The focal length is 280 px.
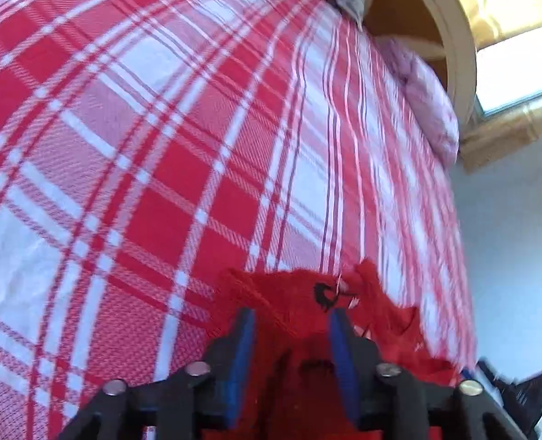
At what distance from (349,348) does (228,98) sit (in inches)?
8.12

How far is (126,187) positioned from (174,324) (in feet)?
0.249

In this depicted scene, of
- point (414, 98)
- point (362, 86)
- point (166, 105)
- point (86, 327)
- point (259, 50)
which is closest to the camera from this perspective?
point (86, 327)

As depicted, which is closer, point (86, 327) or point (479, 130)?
point (86, 327)

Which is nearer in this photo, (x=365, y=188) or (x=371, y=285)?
(x=371, y=285)

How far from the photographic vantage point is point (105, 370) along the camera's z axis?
0.316ft

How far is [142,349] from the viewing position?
114 mm

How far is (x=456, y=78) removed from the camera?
113.0 centimetres

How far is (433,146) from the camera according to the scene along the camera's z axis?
42.03 inches

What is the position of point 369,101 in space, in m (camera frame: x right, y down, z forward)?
(0.204, -0.256, 0.540)

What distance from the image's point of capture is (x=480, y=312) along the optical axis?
4.286 feet

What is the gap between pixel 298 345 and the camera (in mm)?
150

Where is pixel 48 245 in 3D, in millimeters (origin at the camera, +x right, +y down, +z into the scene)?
(-101, 9, 98)

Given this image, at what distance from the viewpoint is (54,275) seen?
0.096 m

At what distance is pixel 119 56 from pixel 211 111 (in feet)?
0.276

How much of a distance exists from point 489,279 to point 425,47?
1.433 m

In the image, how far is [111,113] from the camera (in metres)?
0.140

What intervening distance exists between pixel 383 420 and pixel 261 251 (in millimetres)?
139

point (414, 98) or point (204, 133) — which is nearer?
point (204, 133)

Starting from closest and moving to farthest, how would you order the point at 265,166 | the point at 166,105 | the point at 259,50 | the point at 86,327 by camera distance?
1. the point at 86,327
2. the point at 166,105
3. the point at 265,166
4. the point at 259,50

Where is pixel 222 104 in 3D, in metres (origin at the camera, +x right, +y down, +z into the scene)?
(-0.039, -0.092, 0.210)

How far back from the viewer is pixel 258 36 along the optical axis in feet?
0.988

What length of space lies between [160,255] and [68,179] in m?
0.063
